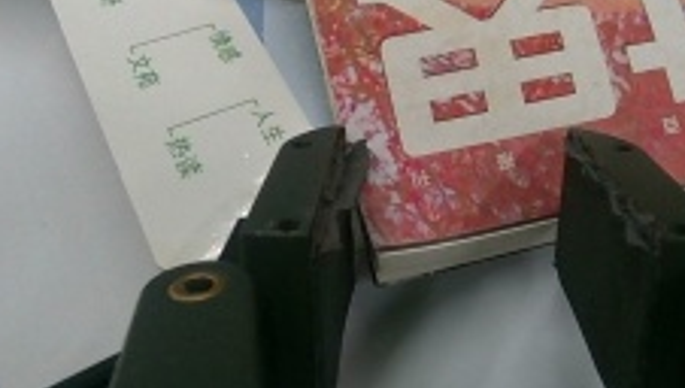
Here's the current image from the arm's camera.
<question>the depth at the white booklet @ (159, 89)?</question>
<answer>12.1 cm from the camera.</answer>
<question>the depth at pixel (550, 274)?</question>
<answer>11.8 cm from the camera.</answer>
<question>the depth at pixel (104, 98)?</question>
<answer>12.0 cm from the camera.</answer>
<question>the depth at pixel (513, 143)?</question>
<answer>9.8 cm from the camera.</answer>
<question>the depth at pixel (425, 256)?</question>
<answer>9.4 cm from the camera.</answer>
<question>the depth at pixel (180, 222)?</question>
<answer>10.0 cm from the camera.</answer>
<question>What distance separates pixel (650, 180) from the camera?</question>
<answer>About 7.7 cm.</answer>
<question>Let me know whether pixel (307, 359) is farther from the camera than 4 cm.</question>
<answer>Yes.</answer>
